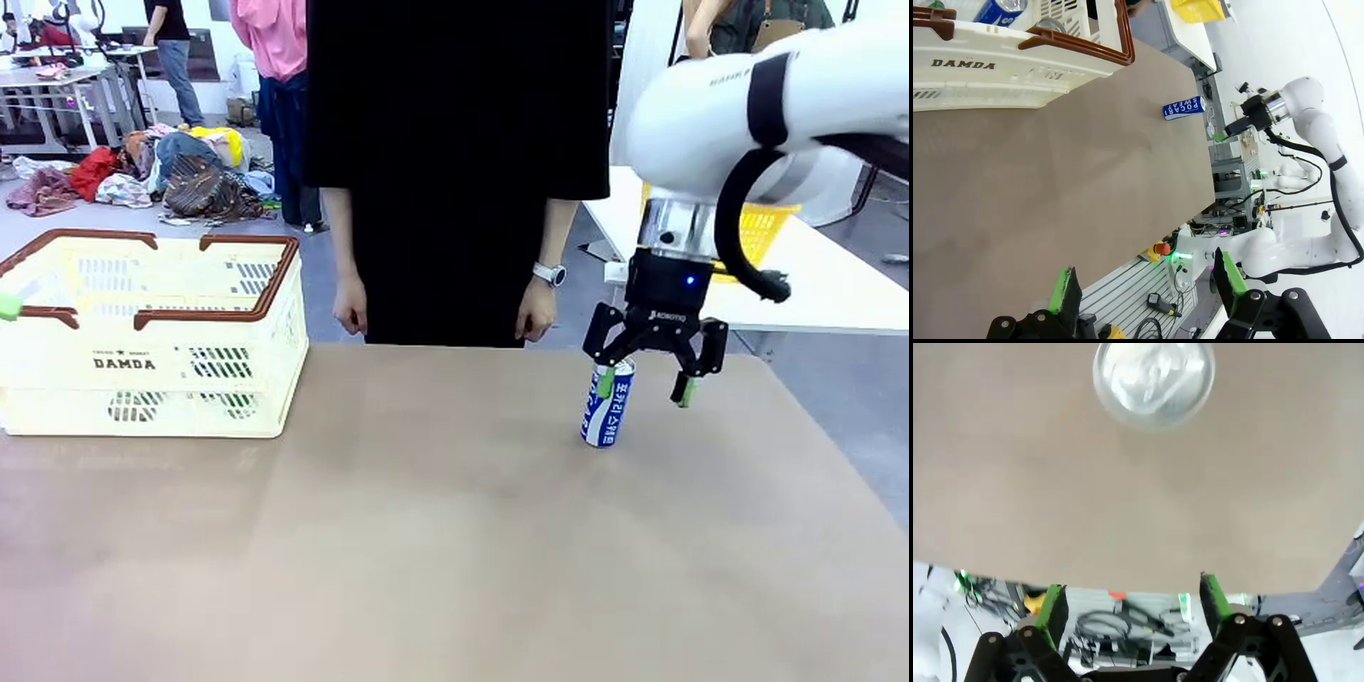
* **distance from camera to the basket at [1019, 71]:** 24.7 cm
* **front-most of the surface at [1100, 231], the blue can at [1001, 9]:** The blue can at [1001, 9]
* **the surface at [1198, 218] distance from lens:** 277.3 cm
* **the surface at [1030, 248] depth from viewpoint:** 37.1 cm
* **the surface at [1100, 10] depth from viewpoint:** 31.0 cm
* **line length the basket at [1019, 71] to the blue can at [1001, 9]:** 8.3 cm
